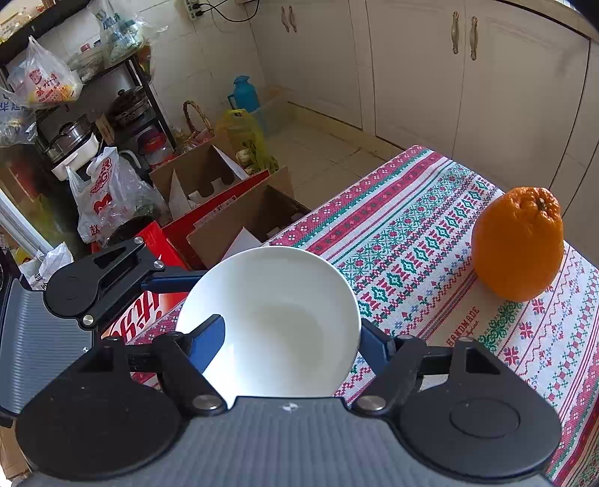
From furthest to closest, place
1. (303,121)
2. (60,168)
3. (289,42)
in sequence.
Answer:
1. (303,121)
2. (289,42)
3. (60,168)

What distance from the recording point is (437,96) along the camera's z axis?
71.9cm

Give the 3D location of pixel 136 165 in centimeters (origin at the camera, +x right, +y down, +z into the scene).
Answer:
(-69.3, -41.7, 108.1)

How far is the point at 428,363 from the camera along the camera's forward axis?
8.1 centimetres

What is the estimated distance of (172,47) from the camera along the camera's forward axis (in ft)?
3.41

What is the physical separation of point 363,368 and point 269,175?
0.54 meters

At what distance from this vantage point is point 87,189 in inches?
33.51

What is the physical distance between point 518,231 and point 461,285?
7.4 cm

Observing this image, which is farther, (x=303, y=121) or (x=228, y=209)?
(x=303, y=121)

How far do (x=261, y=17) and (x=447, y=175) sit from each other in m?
1.44

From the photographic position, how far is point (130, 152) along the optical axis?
105.8 centimetres

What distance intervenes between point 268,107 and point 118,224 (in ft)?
3.26

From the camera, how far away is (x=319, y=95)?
1.21 metres

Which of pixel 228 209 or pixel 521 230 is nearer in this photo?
pixel 521 230

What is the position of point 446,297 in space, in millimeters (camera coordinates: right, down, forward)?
(124, 32, 195)

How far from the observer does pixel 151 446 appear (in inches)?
1.55

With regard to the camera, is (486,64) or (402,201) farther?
(486,64)

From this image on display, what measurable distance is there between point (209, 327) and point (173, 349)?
3.8 cm

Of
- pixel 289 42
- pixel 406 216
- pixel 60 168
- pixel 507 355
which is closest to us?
pixel 507 355

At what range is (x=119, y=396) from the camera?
0.05 meters

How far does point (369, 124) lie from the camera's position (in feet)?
3.56

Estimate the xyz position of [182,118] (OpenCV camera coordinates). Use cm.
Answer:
(-59.0, -75.8, 131.6)

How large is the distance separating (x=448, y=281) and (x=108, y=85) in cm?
156.5
